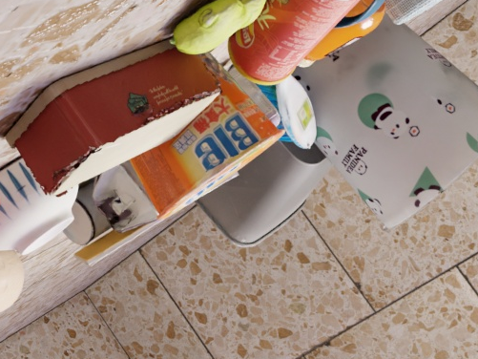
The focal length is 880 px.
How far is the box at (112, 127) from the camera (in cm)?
70.0
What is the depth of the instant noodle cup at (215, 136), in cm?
84.9
